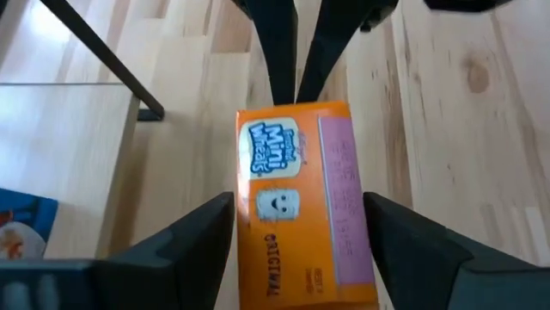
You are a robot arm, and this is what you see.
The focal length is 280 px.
> In this image, is the orange Frosted Mini box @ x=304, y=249 less than 2 in from the tips of the fingers? (Y/N)
Y
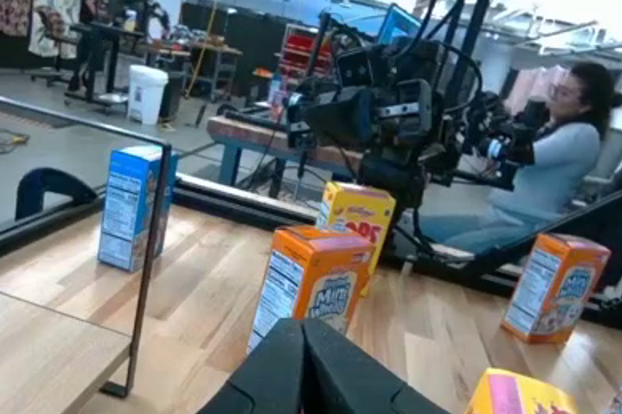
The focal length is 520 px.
> In this image, is the orange cereal box @ x=317, y=266 less than 20 in from the tips of the fingers? (Y/N)
Y
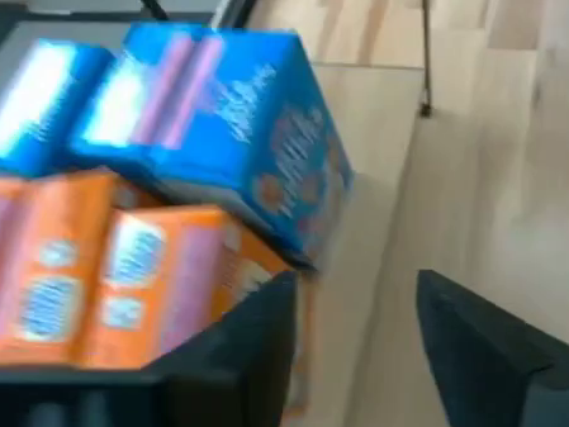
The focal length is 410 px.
> In this image, is the orange cereal box @ x=42, y=293 less than 2 in from the tips of the fingers? (Y/N)
N
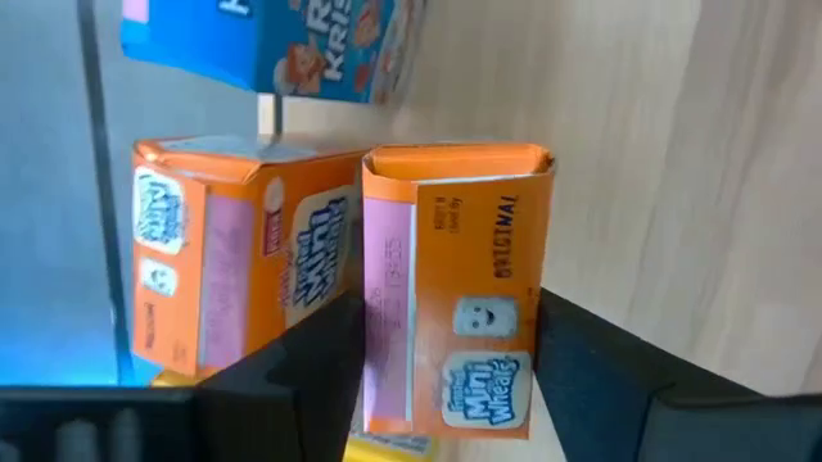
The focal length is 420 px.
> In this image, is the orange Frosted Mini box @ x=455, y=196 less than 3 in from the tips of the fingers? (Y/N)
Y
